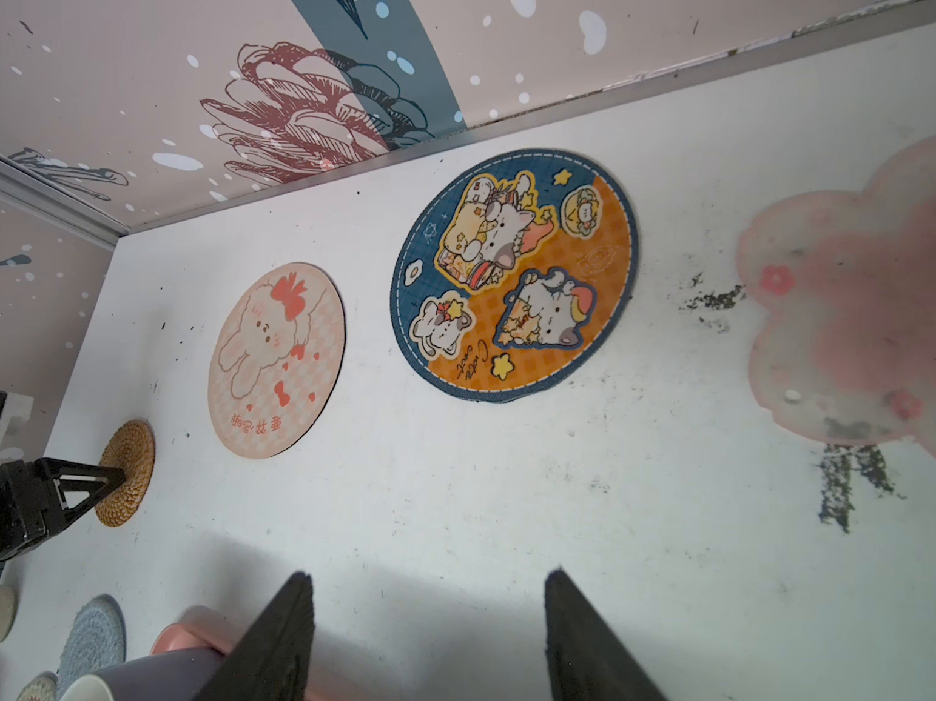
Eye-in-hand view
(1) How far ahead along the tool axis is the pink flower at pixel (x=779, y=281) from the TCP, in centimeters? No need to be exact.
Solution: 15 cm along the approach axis.
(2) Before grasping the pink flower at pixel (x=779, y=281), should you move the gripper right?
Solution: Yes
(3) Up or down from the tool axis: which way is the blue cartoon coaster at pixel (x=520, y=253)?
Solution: Move the gripper up.
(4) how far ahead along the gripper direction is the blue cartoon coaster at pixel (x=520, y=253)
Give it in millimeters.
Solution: 229 mm forward.
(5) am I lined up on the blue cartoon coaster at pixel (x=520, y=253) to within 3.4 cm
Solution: No
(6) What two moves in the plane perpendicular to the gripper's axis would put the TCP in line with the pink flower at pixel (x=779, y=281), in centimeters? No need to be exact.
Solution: Shift 18 cm right and 3 cm up.
